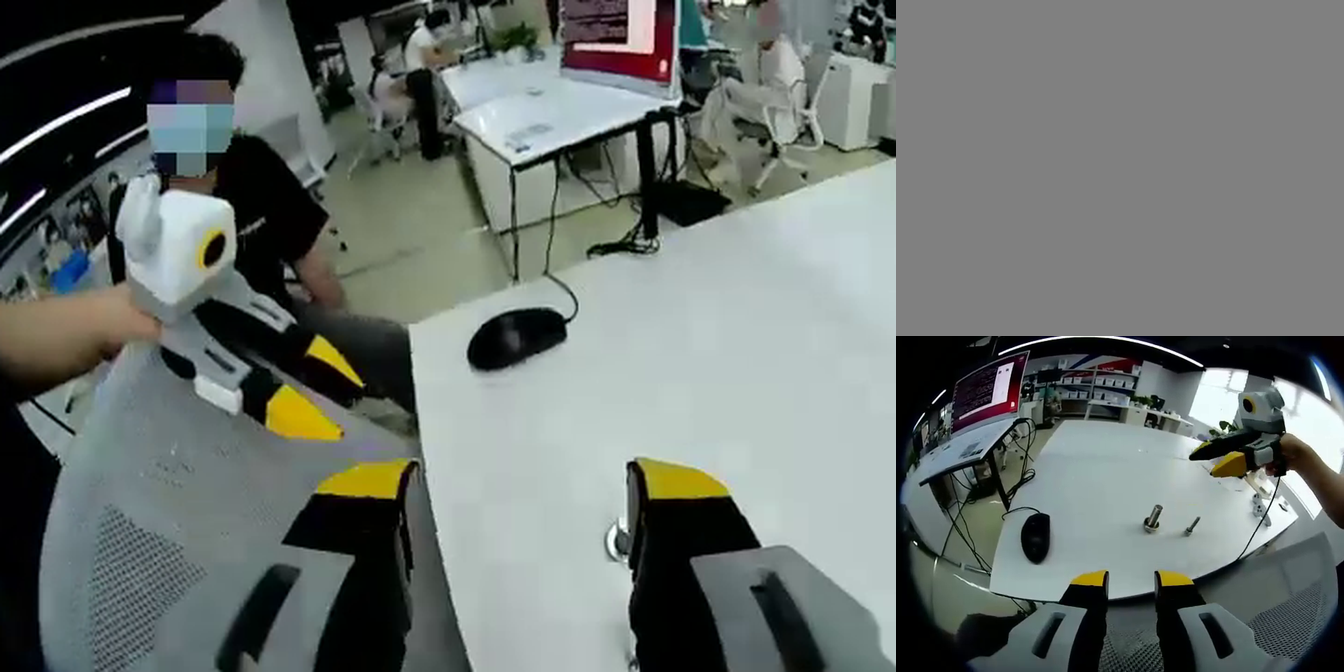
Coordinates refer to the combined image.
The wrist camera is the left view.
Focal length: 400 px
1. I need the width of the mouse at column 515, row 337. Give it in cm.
5.5 centimetres
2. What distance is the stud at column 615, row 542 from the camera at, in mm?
250 millimetres
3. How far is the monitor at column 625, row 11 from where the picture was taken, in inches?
18.8 inches
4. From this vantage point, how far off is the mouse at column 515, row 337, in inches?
16.5 inches
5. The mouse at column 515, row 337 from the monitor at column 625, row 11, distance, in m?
0.513 metres
